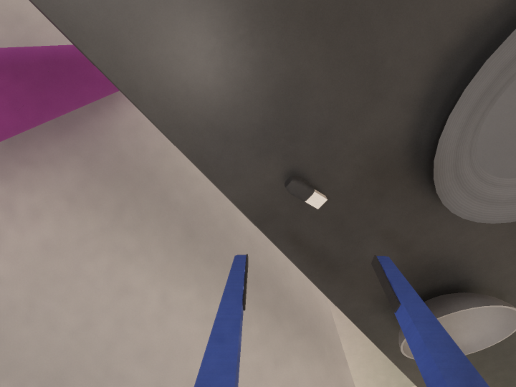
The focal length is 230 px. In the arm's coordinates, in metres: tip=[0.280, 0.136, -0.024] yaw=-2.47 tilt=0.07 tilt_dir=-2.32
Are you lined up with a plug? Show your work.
Plug: pixel (304, 191)
Spot straight below the gripper: (290, 194)
Gap right in the image ≈ 0.009 m
Gap up in the image ≈ 0.011 m
Image right, in the arm's axes = (cos(yaw), sin(yaw)) = (cos(-2.47), sin(-2.47)) = (-0.783, -0.622)
Image up, in the arm's axes = (-sin(yaw), cos(yaw)) = (0.622, -0.783)
Move = gap right × image right + gap up × image up = 0.009 × (-0.783, -0.622) + 0.011 × (0.622, -0.783) = (0.000, -0.014) m
Target = tip + move = (0.280, 0.136) + (0.000, -0.014) = (0.280, 0.122) m
Distance to move = √(0.000² + (-0.014)²) = 0.014 m
Lined up (within 0.02 m)? 0.014 < 0.02, so yes
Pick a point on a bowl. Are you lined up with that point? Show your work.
Bowl: pixel (470, 322)
Spot straight below the gripper: (290, 194)
Gap right in the image ≈ 0.286 m
Gap up in the image ≈ -0.239 m
Image right, in the arm's axes = (cos(yaw), sin(yaw)) = (cos(-2.47), sin(-2.47)) = (-0.783, -0.622)
Image up, in the arm's axes = (-sin(yaw), cos(yaw)) = (0.622, -0.783)
Move = gap right × image right + gap up × image up = 0.286 × (-0.783, -0.622) + (-0.239) × (0.622, -0.783) = (-0.373, 0.009) m
Target = tip + move = (0.280, 0.136) + (-0.373, 0.009) = (-0.093, 0.145) m
Distance to move = √((-0.373)² + 0.009²) = 0.373 m
Lined up (within 0.02 m)? 0.373 ≥ 0.02, so no
